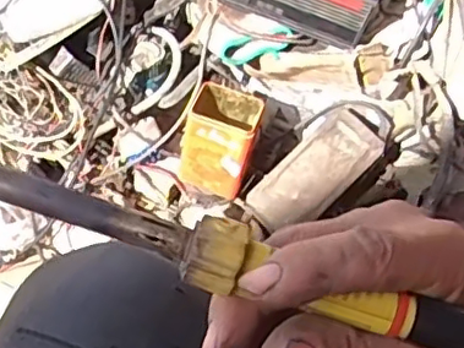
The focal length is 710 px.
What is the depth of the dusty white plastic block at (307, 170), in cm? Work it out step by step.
Edges: (262, 226), (366, 122)
Real span: about 20.0 cm
Span in pixels = sqrt((366 - 262)^2 + (226 - 122)^2) = 147 px
Distance from the camera = focal length * real span / span in pixels = 710 * 20.0 / 147 = 96.6 cm
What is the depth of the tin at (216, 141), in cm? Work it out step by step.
Edges: (233, 88), (200, 194)
Real span: about 14.6 cm
Span in pixels = sqrt((233 - 200)^2 + (194 - 88)^2) = 111 px
Distance from the camera = focal length * real span / span in pixels = 710 * 14.6 / 111 = 93.4 cm
